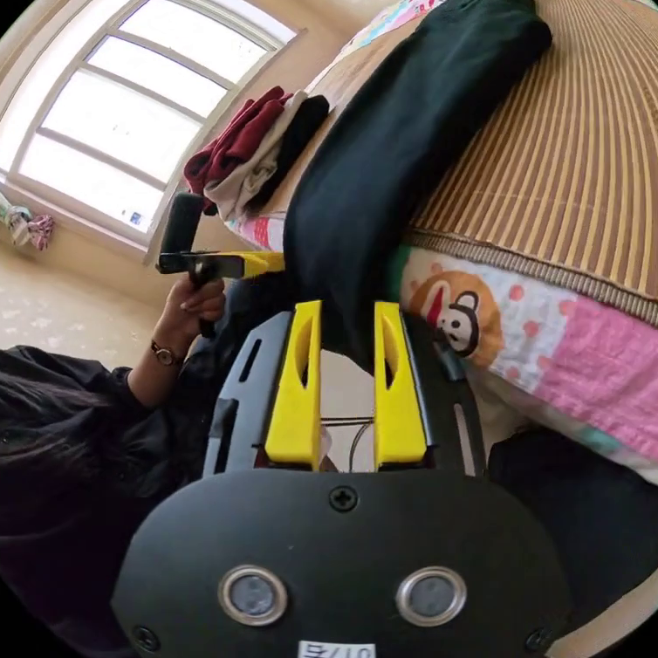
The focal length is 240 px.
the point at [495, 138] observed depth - 127 millimeters.
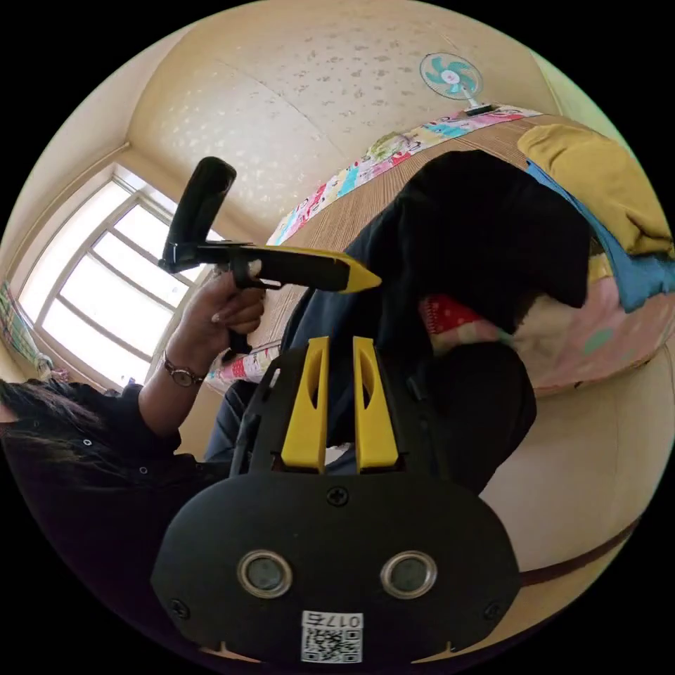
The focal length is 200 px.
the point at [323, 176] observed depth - 1299 millimeters.
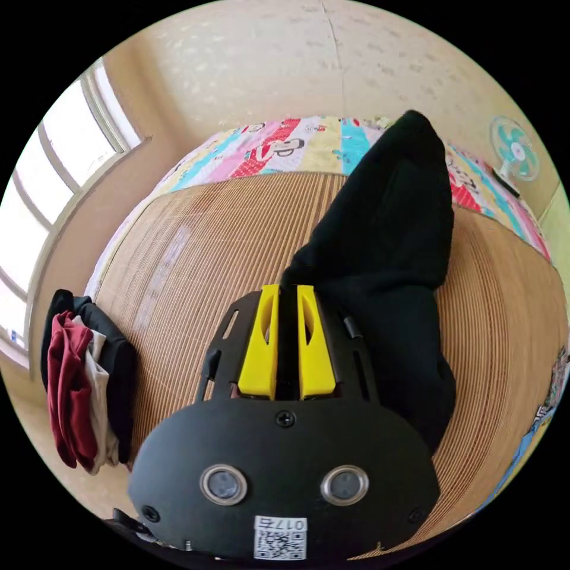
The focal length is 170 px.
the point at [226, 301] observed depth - 216 millimeters.
